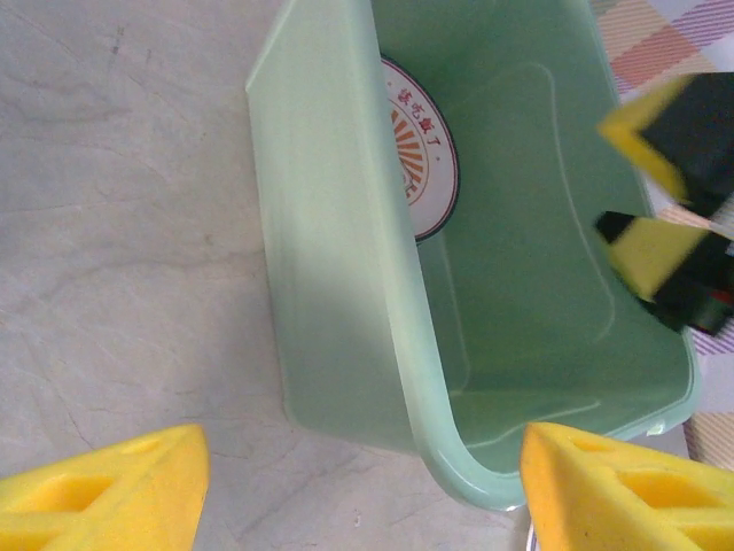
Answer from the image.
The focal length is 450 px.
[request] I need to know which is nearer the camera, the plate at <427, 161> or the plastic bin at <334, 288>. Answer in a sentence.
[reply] Between the plastic bin at <334, 288> and the plate at <427, 161>, the nearer to the camera turns out to be the plastic bin.
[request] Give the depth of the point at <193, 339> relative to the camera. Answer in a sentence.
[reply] The point at <193, 339> is at a depth of 12.3 inches.
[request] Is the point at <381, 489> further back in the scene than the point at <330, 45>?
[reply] yes
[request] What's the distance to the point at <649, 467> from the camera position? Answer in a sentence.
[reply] The distance from the camera to the point at <649, 467> is 2.7 inches.
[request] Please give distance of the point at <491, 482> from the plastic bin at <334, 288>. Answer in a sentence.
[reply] The point at <491, 482> and the plastic bin at <334, 288> sit about 5.0 inches from each other.
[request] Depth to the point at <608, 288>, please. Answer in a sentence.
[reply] The point at <608, 288> has a depth from the camera of 13.7 inches.
